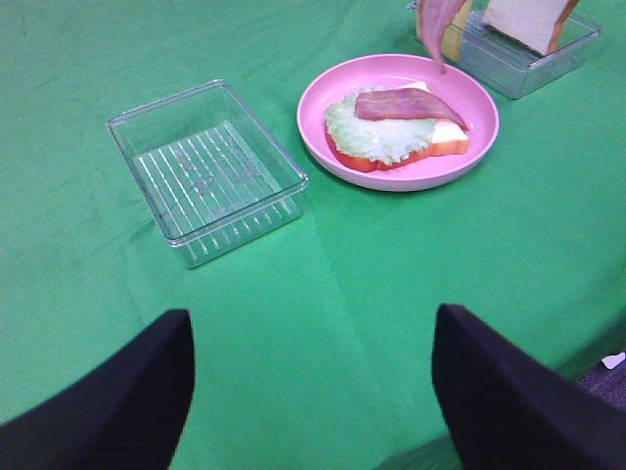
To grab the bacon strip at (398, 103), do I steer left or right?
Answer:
Right
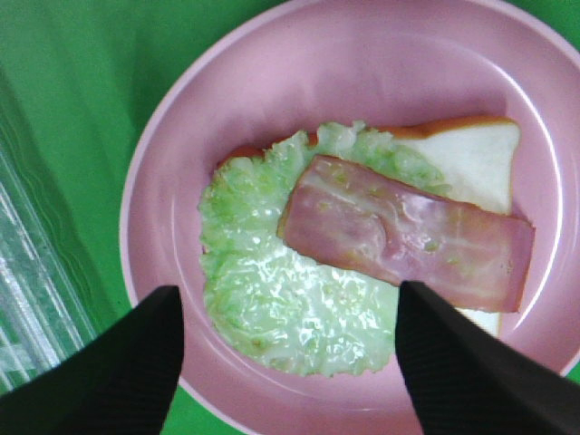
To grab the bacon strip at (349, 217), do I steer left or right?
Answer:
Right
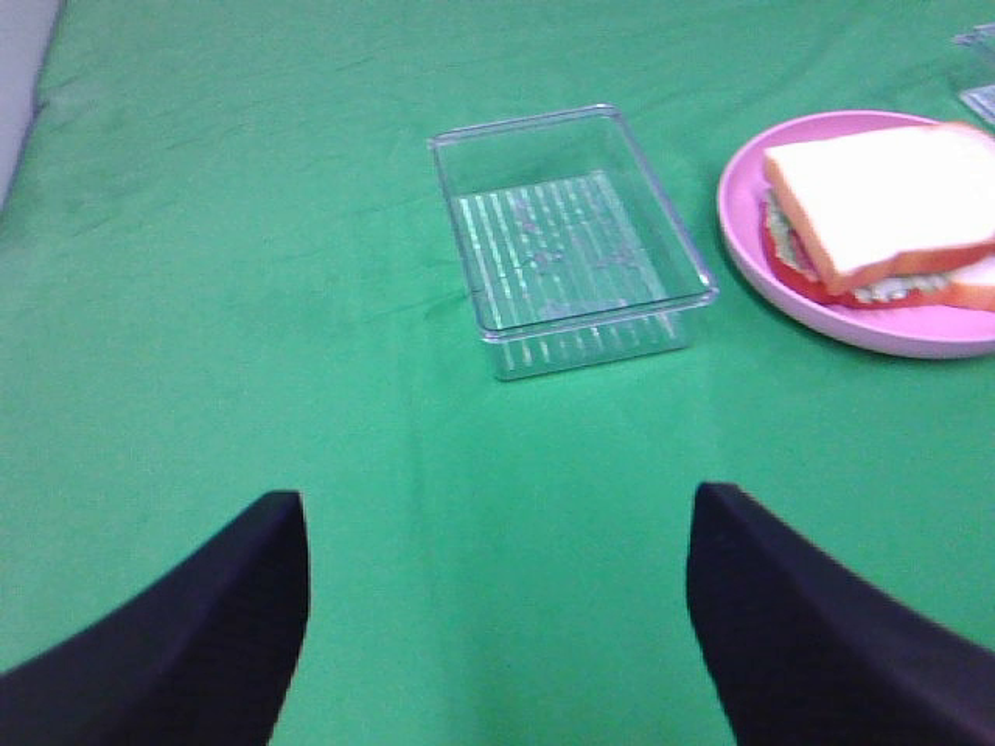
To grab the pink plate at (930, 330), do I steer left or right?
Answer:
Right
